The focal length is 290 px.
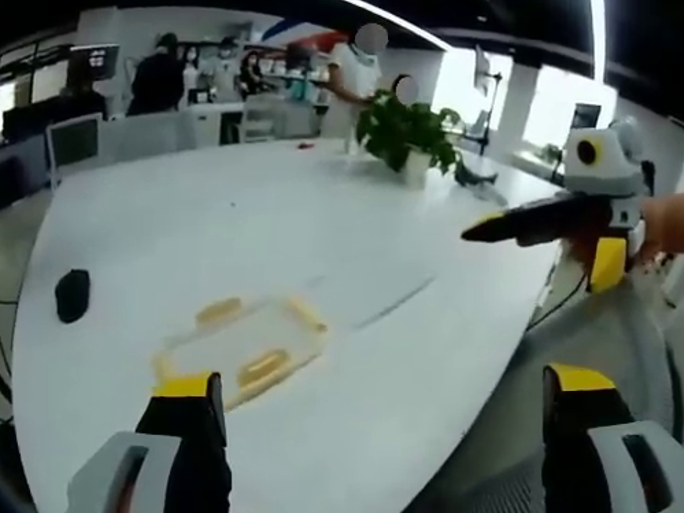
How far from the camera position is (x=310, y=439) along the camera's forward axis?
0.740 ft

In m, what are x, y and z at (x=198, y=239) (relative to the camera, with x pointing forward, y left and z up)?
(0.477, 0.260, 0.027)

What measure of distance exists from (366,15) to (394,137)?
536.4 cm

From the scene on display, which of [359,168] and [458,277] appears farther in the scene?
[359,168]

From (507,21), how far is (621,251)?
5623mm

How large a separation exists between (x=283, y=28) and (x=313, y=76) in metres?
1.566

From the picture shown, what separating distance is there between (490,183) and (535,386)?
85.7 centimetres

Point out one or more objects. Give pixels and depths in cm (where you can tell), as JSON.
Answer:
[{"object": "clear container", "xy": [243, 347]}, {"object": "desk", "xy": [350, 224], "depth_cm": 60.5}]

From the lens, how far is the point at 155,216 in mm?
528

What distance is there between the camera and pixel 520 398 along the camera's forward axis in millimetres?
268

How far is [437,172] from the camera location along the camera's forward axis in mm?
1129

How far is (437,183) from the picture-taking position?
0.984m

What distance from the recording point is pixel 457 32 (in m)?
4.144

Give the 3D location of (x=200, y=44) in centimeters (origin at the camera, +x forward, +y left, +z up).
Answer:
(339.3, 247.6, 332.4)

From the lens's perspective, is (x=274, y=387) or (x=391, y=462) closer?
(x=391, y=462)

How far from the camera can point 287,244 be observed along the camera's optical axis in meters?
0.504

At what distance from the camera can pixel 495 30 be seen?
11.775 ft

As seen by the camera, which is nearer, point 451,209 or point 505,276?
point 505,276
